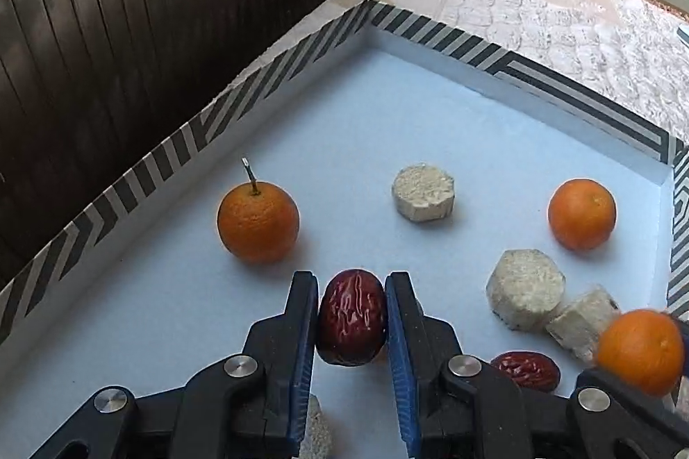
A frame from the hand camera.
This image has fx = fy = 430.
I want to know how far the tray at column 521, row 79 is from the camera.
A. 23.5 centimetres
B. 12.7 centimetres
A.
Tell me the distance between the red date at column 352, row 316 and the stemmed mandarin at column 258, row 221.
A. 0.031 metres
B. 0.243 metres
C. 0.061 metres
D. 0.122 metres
C.
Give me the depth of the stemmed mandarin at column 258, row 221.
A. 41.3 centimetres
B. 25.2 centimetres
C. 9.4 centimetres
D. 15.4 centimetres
D.
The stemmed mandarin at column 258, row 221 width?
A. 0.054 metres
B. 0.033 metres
B.
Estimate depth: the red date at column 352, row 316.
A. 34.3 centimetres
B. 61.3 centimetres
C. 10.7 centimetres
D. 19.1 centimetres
C.
